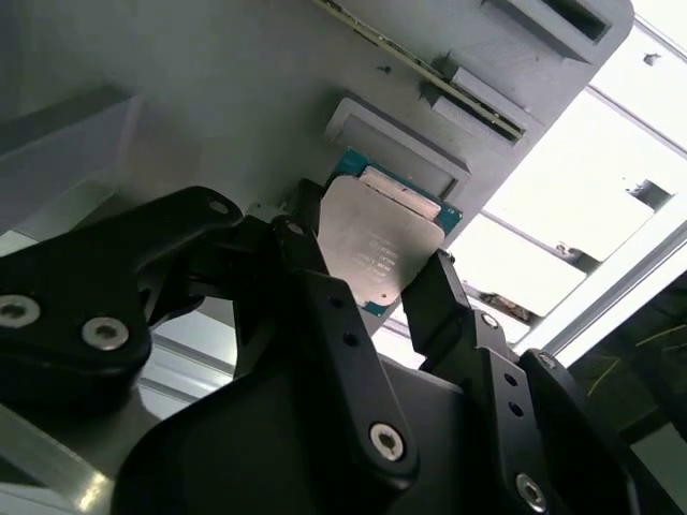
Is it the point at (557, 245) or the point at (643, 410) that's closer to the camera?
the point at (557, 245)
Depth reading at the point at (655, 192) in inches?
7.2 in
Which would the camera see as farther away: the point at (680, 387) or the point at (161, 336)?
the point at (680, 387)
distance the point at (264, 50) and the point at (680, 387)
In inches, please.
67.1 in
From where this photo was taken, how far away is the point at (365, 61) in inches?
6.1 in
